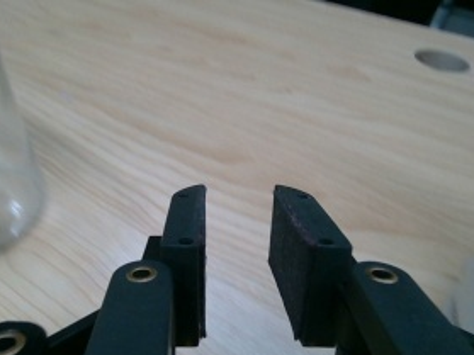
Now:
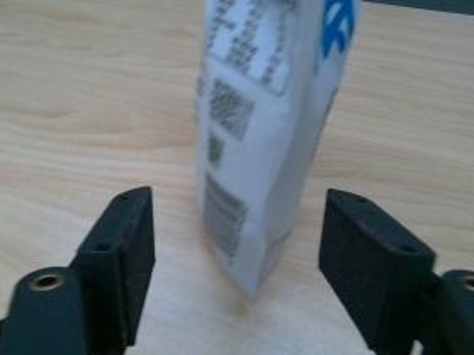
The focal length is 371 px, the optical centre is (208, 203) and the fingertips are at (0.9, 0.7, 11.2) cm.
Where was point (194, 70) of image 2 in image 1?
[378, 125]
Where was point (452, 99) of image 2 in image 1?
out of view
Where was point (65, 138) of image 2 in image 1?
[243, 194]
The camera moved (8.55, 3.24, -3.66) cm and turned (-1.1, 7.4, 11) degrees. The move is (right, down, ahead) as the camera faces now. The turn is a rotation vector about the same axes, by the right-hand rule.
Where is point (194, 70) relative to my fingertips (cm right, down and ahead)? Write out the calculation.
Match in image 1: (378, 125)
Lens distortion: small
With the camera's turn undone = (378, 125) rotated by (1.1, -7.4, -11) degrees = (306, 96)
Disparity in x = 306 - 194 = 112 px
Pixels from centre = 306 - 208 = 98 px
Depth = (focal length × move right - pixels from centre × move ahead) / disparity = (371 × 8.55 - 98 × (-3.66)) / 112 = (3172.05 - (-358.68)) / 112 = 3530.73 / 112 = 31.5 cm
Right of the camera = (x - centre x) × depth / focal length = (194 - 208) × 31.5 / 371 = -1.2 cm
Down from the camera = (y - centre y) × depth / focal length = (70 - 203) × 31.5 / 371 = -11.3 cm
From the fingertips = (right, down, depth) - fingertips = (-1.2, -11.3, 31.5) - (0.9, 0.7, 11.2) = (-2.1, -12.0, 20.3) cm
Between the fingers? no
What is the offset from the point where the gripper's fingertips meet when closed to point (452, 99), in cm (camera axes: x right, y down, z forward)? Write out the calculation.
Match in image 1: out of view, so can't triangulate
Depth by eye ≈ 28.6 cm
Right of the camera ≈ 19.1 cm
Down from the camera ≈ -8.1 cm
From the fingertips = (right, down, depth) - fingertips = (19.1, -8.1, 28.6) - (0.9, 0.7, 11.2) = (18.2, -8.8, 17.4) cm
Between the fingers? no
